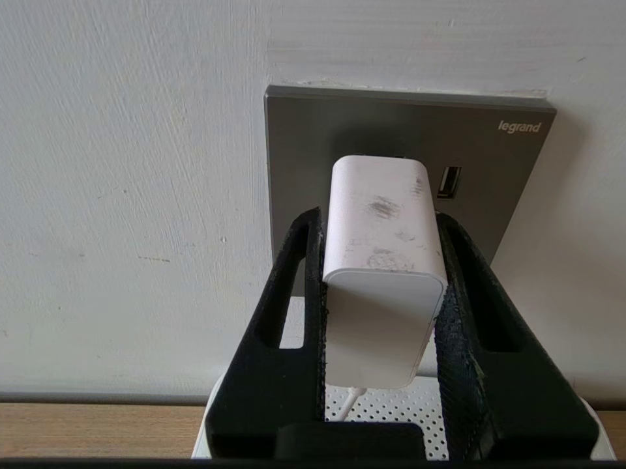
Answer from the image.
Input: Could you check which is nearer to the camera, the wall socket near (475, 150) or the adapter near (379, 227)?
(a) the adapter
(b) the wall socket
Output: a
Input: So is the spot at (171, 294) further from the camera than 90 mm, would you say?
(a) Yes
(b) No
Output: a
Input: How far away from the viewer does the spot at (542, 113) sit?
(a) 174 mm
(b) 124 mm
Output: b
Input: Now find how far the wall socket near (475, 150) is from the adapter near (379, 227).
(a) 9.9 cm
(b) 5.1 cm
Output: b
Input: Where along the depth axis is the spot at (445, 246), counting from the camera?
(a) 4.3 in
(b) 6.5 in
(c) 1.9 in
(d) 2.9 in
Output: a
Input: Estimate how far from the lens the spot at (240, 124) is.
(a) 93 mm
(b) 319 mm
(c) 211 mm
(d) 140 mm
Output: d
